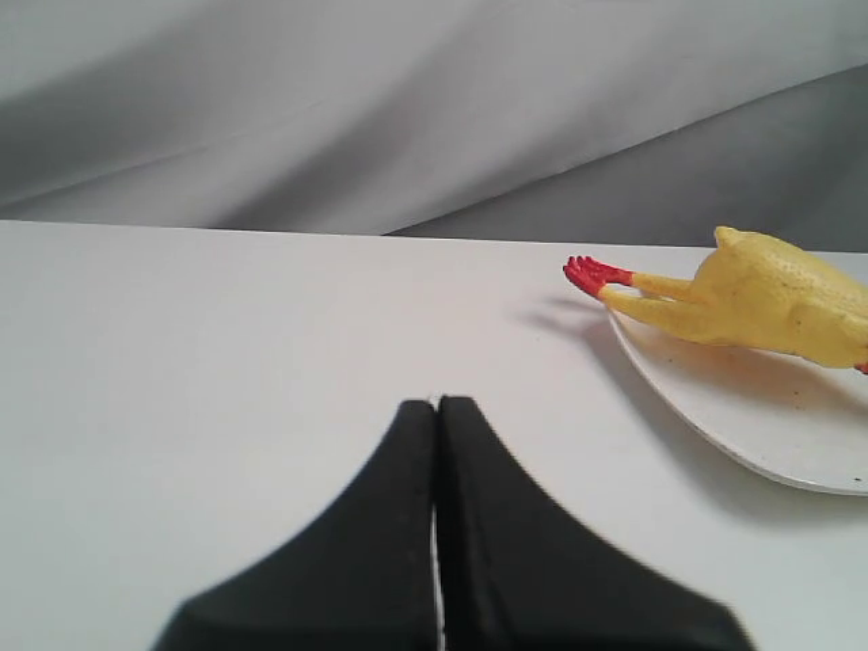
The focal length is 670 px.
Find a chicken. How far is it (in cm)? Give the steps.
Pixel: (764, 294)
Endpoints: (711, 344), (732, 228)
Apparent size = sqrt((732 - 711)**2 + (344 - 228)**2) = 118 px
True size ~ 8.5 cm
Distance = focal length * true size / apparent size = 670 * 8.5 / 118 = 48.3 cm
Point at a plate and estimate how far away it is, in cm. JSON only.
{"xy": [788, 417], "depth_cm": 45.1}
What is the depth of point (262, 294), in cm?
57.7
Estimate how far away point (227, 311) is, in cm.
54.9
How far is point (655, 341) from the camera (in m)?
0.52
